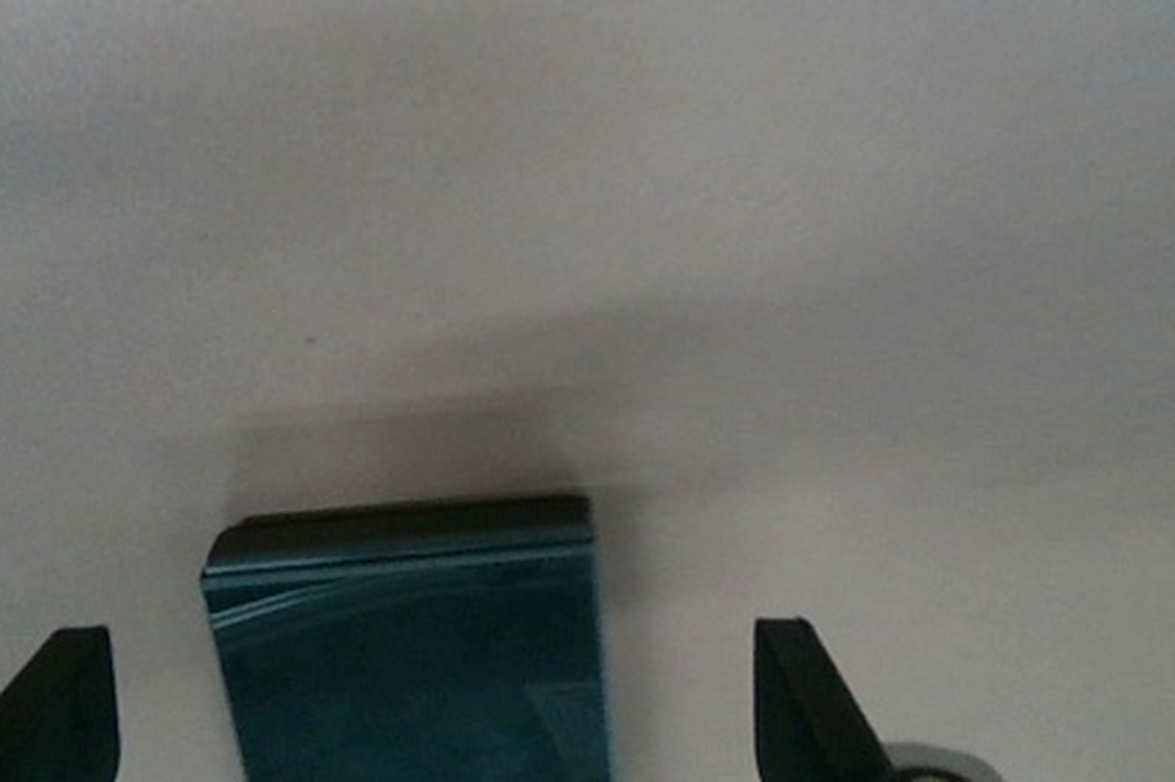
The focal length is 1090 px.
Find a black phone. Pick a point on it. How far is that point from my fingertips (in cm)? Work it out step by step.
Where the fingertips would meet: at (435, 642), depth ≈ 16.4 cm
Black phone: at (417, 721), depth ≈ 20.1 cm
Forward = object depth − fingertip depth = 20.1 − 16.4 = 3.7 cm
Right of the fingertips ≈ -0.6 cm
Down from the fingertips ≈ 2.8 cm
Straight-line distance = √(forward² + right² + down²) = √(3.7² + (-0.6)² + 2.8²) = 4.7 cm
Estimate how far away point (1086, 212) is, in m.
0.189
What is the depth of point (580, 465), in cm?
20.5
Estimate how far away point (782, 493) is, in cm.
20.6
